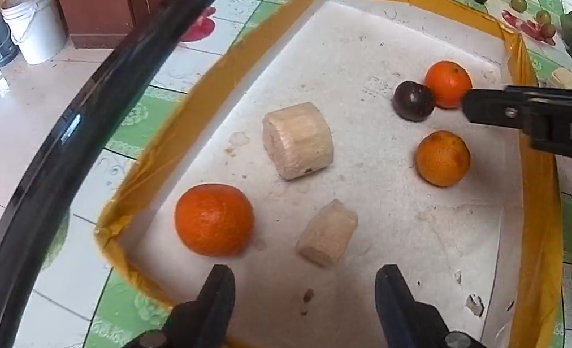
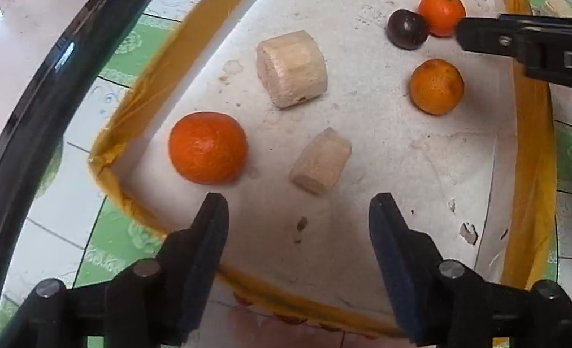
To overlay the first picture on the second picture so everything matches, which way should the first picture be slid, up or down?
up
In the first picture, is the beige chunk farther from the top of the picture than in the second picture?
yes
